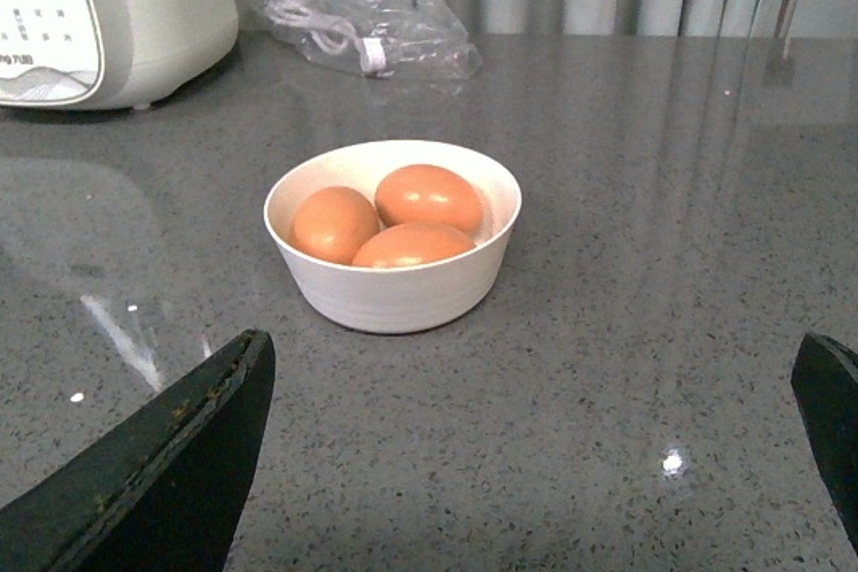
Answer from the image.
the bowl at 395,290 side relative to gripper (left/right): left
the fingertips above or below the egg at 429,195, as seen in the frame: below
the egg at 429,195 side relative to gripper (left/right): left
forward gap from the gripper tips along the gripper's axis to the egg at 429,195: 0.203 meters
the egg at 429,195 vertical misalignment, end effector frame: down by 0.085 meters
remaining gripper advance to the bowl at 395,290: 0.131 meters
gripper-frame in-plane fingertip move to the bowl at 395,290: left by 0.039 meters, down by 0.089 meters
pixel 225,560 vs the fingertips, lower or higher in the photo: lower
